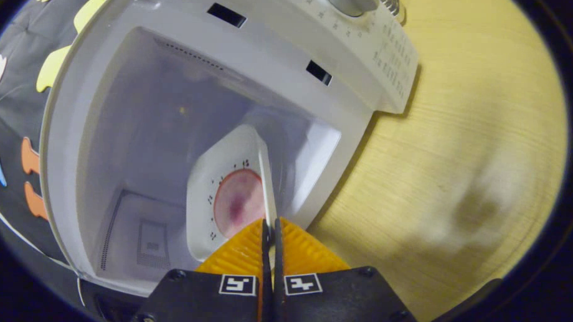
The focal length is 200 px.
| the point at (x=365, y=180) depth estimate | 19.3 cm |
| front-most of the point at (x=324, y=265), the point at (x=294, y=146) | The point at (x=324, y=265) |
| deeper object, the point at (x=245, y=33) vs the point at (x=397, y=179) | The point at (x=397, y=179) |
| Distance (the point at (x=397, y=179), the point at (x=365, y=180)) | 3.5 cm |
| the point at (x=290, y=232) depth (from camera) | 12.4 cm |
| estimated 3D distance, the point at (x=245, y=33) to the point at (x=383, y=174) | 17.8 cm |
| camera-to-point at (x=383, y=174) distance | 17.9 cm |
